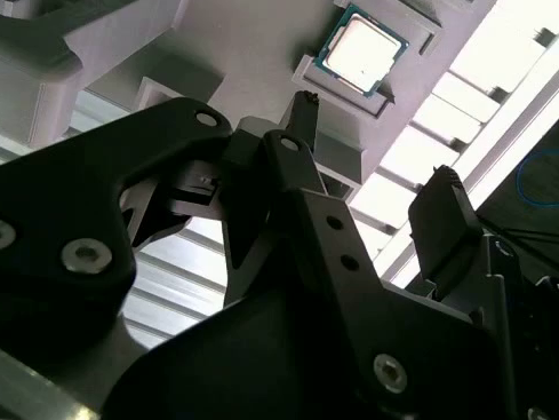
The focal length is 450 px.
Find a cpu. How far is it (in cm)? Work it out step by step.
Pixel: (364, 50)
Edges: (331, 33), (388, 72)
Apparent size = sqrt((388 - 331)**2 + (72 - 33)**2) = 69 px
Physical size ~ 3.6 cm
Depth = focal length * physical size / apparent size = 450 * 3.6 / 69 = 23.5 cm
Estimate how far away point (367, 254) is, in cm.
8.5
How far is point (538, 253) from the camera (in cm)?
134.5
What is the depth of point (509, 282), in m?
0.10
